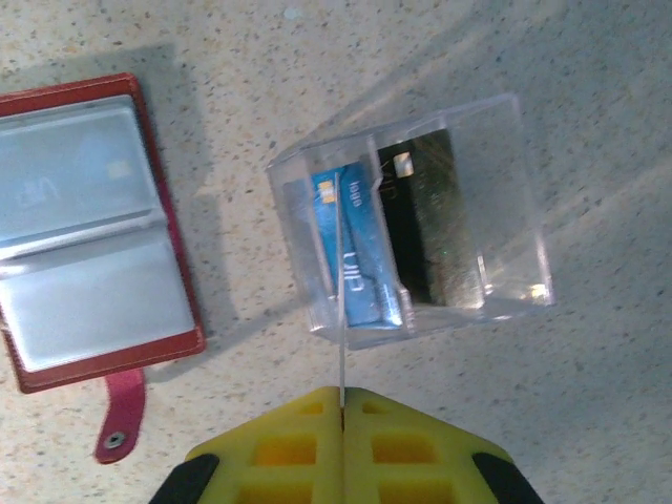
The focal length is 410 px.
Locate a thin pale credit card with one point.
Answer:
[341, 347]

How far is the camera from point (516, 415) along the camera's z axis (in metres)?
0.271

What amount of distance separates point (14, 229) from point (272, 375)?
16.1 centimetres

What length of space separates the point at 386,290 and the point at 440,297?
26 mm

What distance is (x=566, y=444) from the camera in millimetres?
278

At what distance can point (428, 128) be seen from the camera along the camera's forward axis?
187mm

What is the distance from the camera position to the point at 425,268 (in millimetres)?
200

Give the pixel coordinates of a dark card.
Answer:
(431, 221)

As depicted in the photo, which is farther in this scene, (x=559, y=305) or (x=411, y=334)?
(x=559, y=305)

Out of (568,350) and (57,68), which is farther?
(568,350)

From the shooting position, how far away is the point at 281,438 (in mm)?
70

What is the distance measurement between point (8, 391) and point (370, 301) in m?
0.214

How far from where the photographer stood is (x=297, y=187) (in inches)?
8.44

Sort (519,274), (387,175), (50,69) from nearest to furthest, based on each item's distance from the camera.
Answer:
(387,175)
(50,69)
(519,274)

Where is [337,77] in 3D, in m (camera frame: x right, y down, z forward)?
(0.000, -0.102, 0.233)

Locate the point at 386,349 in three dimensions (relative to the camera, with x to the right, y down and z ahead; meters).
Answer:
(0.031, 0.058, 0.255)

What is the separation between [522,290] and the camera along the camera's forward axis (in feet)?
0.854

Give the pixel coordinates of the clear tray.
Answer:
[504, 210]

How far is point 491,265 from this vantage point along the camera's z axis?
0.256 metres

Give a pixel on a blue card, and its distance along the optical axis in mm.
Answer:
[357,252], 208 mm
